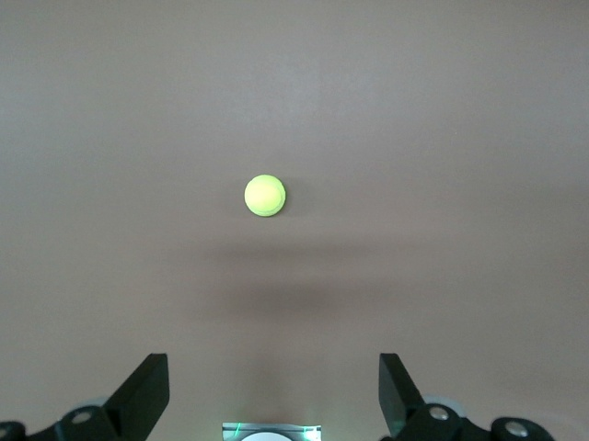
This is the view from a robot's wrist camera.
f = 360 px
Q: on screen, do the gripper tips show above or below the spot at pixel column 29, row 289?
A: below
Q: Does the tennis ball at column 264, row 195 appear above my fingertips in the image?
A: yes
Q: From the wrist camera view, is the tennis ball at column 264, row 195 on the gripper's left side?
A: yes
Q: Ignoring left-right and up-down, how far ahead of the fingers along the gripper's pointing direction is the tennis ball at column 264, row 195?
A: roughly 0.399 metres
